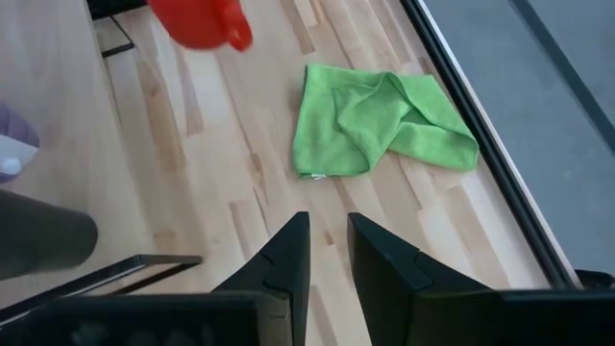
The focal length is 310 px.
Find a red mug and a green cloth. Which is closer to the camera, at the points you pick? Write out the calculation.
Red mug: at (204, 23), depth ≈ 28.3 cm
Green cloth: at (370, 111), depth ≈ 49.9 cm
Comparison: 28.3 < 49.9
Closer: red mug
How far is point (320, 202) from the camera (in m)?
0.481
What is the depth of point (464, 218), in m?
0.472
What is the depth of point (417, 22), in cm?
55.4
